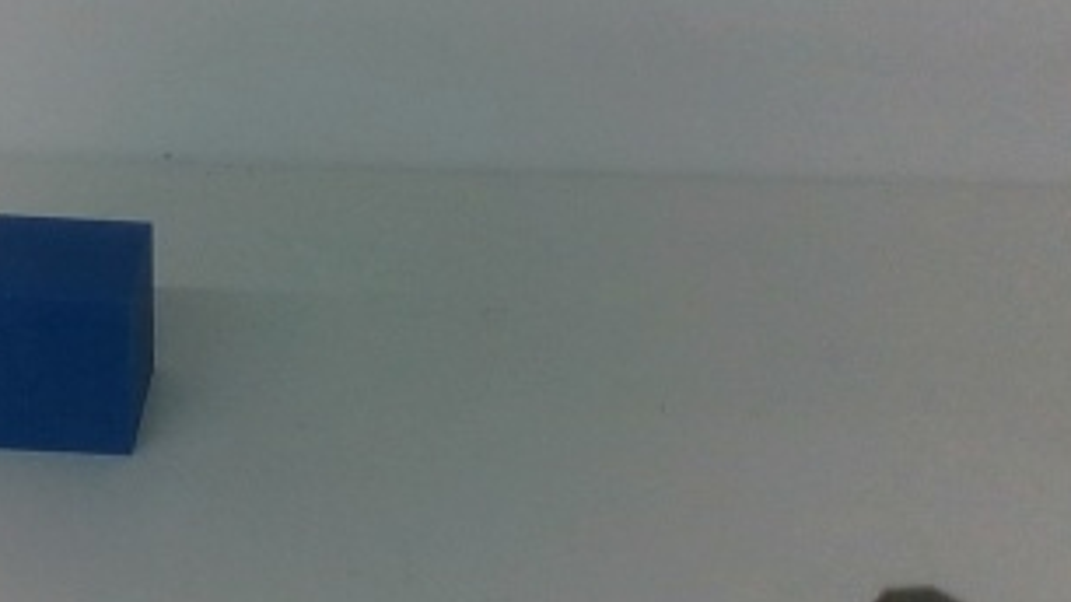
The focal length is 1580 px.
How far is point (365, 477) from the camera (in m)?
0.45
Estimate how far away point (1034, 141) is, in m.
0.64
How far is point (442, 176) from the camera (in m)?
0.64
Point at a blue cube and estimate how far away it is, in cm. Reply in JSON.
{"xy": [50, 295], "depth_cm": 43.2}
